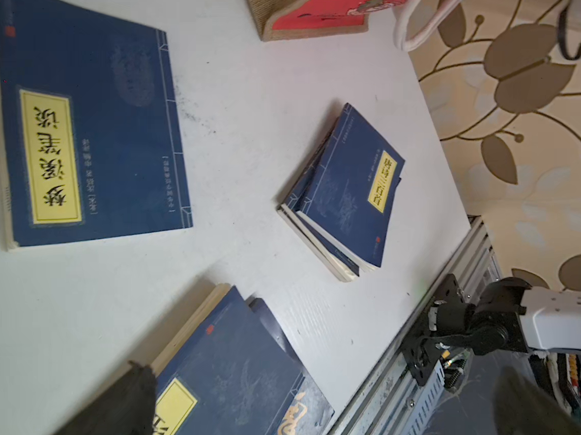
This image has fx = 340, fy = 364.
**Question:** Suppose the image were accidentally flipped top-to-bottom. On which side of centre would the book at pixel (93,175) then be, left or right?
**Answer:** Left.

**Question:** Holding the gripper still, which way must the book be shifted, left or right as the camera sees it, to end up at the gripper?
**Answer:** Right.

